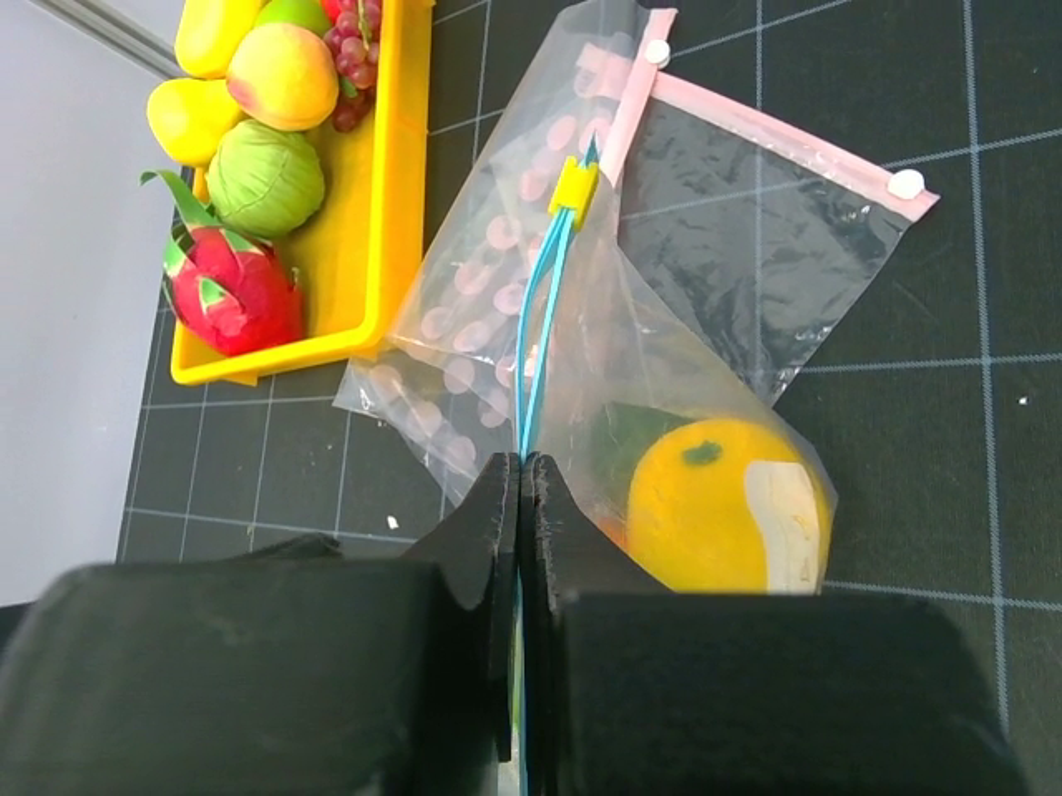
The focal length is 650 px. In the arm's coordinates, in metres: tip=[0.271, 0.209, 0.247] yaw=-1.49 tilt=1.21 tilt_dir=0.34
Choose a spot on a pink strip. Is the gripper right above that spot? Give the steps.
Pink strip: at (813, 153)
Where the gripper would land: (693, 511)
Error right in the picture ≈ 0.041 m
Error up in the picture ≈ 0.202 m
Picture right, in the arm's axes = (cos(yaw), sin(yaw)) = (cos(-1.49), sin(-1.49)) = (0.081, -0.997)
Picture up, in the arm's axes = (-sin(yaw), cos(yaw)) = (0.997, 0.081)
Move = error right * picture right + error up * picture up = 0.041 * (0.081, -0.997) + 0.202 * (0.997, 0.081) = (0.205, -0.025) m
New position = tip + move = (0.271, 0.209) + (0.205, -0.025) = (0.476, 0.184) m
Distance to move = sqrt(0.205^2 + (-0.025)^2) = 0.207 m
Lined up (within 0.02 m)? 0.207 >= 0.02, so no
